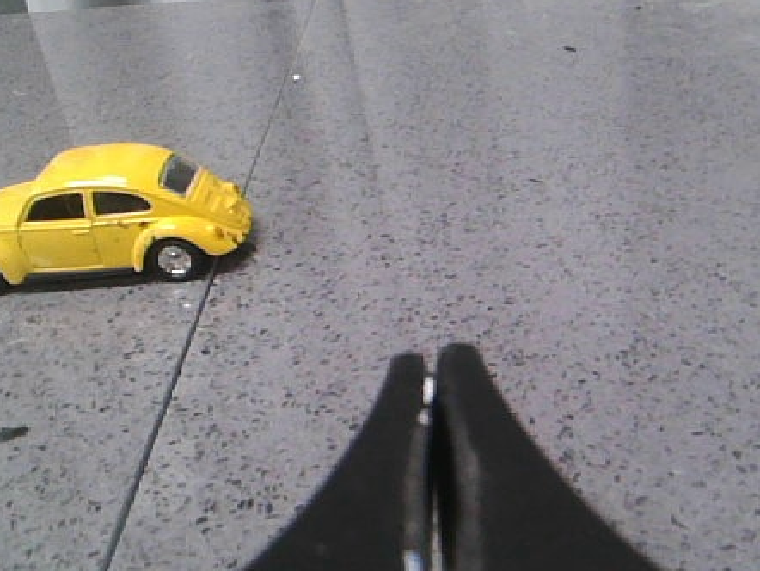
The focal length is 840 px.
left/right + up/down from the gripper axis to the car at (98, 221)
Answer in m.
left 0.118 and down 0.045

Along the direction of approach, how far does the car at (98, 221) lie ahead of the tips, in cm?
17.1

